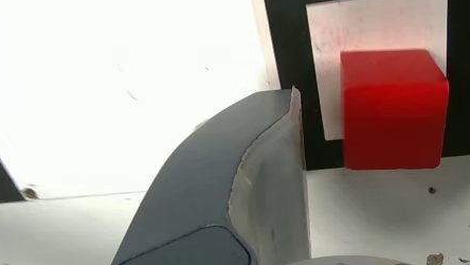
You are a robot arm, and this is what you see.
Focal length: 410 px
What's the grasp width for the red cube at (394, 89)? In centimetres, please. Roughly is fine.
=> Somewhere near 4 cm.
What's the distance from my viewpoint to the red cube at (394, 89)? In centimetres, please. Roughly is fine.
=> Its depth is about 16 cm.
